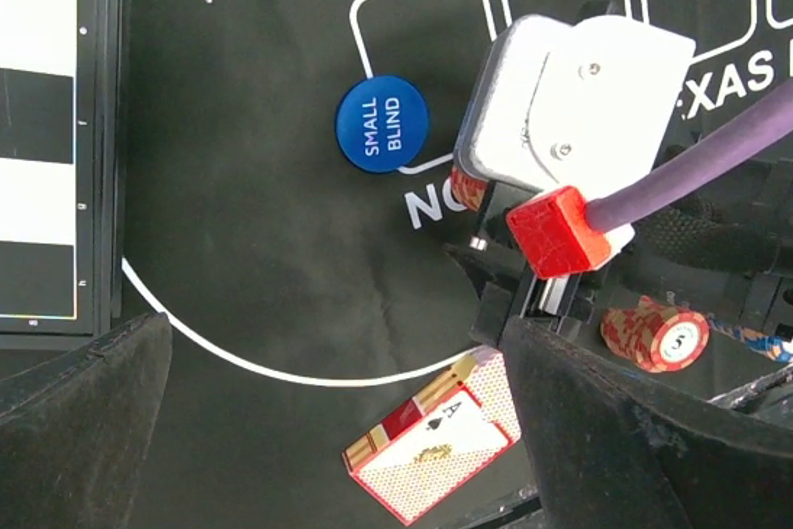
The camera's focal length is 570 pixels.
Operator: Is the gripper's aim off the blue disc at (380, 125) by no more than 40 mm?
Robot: Nope.
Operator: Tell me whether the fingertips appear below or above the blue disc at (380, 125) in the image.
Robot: Below.
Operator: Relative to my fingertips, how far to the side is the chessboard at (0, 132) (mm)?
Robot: 136 mm left.
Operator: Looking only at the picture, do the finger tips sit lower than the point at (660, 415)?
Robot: Nope.
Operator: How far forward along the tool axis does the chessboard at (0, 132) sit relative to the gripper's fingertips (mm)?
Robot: 102 mm.
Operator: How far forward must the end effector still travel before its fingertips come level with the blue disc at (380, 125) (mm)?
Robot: 160 mm.
